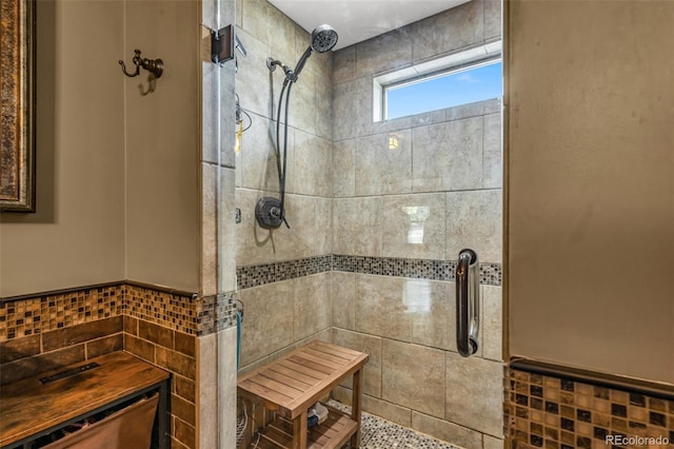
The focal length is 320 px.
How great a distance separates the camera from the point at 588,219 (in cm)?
56

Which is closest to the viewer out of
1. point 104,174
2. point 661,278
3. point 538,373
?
point 661,278

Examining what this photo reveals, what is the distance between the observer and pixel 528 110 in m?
0.61

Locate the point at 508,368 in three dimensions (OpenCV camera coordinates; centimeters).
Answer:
(34, 29, 64)

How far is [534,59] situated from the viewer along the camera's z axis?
1.98ft

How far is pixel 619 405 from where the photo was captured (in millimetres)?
544

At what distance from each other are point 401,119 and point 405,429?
193 cm

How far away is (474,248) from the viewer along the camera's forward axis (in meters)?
1.77

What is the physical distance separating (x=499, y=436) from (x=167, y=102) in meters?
2.18

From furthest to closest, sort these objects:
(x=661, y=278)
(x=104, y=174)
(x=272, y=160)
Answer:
(x=272, y=160)
(x=104, y=174)
(x=661, y=278)

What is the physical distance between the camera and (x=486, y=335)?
1682mm

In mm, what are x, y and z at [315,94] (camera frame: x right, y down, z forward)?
(-144, -868, 2133)

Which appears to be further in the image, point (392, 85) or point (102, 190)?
point (392, 85)

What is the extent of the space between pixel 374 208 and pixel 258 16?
4.23ft

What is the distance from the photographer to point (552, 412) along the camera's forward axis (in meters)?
0.60

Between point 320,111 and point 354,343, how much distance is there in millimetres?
1586

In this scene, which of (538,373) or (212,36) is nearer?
(538,373)

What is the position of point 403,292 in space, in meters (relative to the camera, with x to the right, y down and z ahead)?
(0.42, 0.43, 2.01)

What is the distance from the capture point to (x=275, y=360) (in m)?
1.81

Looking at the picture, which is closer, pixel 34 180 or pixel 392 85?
pixel 34 180

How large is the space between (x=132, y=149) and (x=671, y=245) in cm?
156

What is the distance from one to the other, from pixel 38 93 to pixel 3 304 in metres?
0.68

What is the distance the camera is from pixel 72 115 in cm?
113
